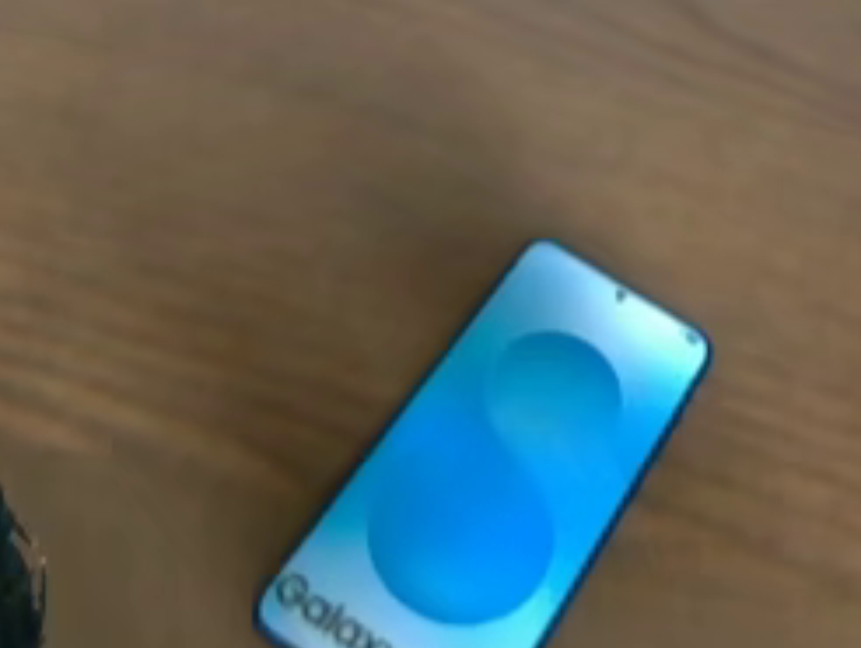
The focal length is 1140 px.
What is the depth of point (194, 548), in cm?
32.3
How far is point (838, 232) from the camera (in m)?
0.436
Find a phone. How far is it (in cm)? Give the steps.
Location: (414, 597)
Opposite edges: (386, 430), (592, 557)
Span in pixels = √((592 − 386)² + (557 − 430)²) = 242 px
True span ≈ 7.3 cm
Distance from the camera = focal length × true span / span in pixels = 1140 × 7.3 / 242 = 34.4 cm
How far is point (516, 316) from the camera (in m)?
0.378
